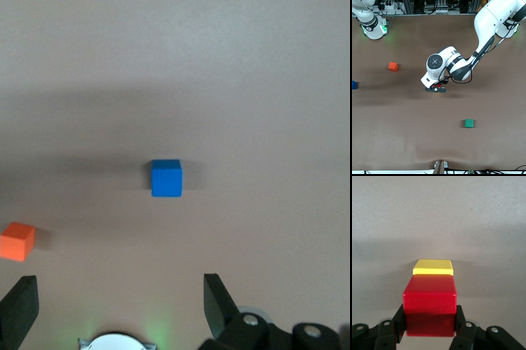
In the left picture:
To get my fingers lined up with the blue block at pixel column 166, row 178, which way and how far do I move sideways? Report lengths in mm. No need to be exact.
=> right: 57
Robot, how far forward along the gripper's axis is the blue block at pixel column 166, row 178 from your fingertips? Report lengths in mm. No need to be exact. Number only.
=> 296
Need the vertical delta between the gripper's pointing axis and the blue block at pixel column 166, row 178 in tool coordinates. Report lengths in mm. No need to be exact.
=> up: 22
